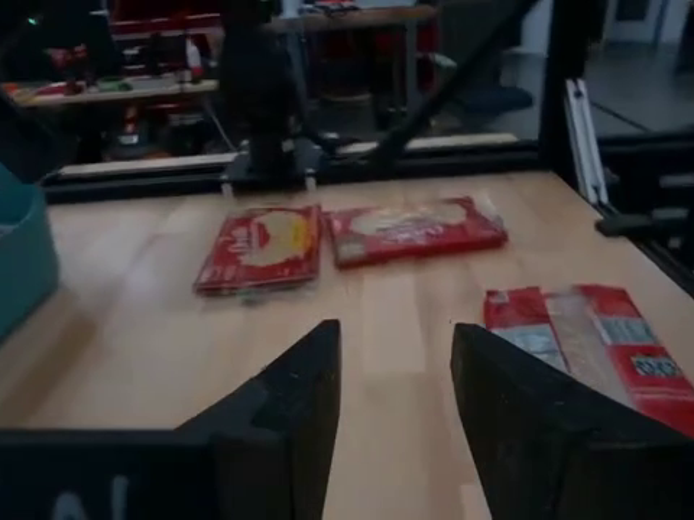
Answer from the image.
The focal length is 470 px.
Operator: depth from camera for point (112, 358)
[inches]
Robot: Roughly 13.2 inches.
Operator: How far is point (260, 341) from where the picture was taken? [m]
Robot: That's 0.338 metres.
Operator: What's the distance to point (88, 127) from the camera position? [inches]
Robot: 110.8 inches, roughly.
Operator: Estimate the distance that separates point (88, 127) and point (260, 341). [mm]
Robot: Somewhere around 3001 millimetres.
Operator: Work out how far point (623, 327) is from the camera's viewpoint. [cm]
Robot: Estimated at 28.9 centimetres.
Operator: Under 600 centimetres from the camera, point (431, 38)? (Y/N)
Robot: Y
